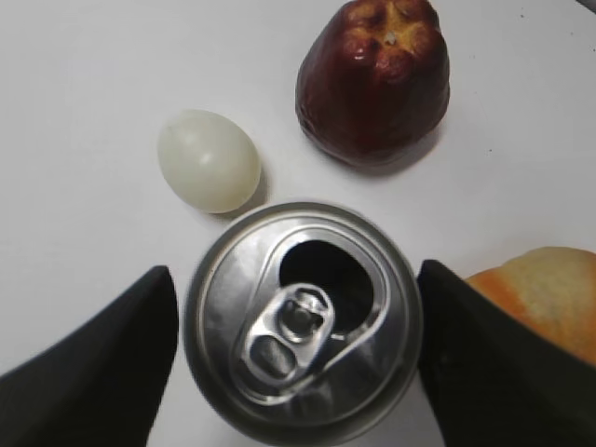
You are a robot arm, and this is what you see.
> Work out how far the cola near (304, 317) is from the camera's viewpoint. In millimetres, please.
93
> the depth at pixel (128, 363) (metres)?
0.091
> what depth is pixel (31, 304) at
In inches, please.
9.6
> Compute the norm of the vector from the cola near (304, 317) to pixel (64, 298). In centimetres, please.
19.4
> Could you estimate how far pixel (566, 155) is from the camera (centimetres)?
22.8
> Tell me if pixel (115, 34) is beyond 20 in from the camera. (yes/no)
No
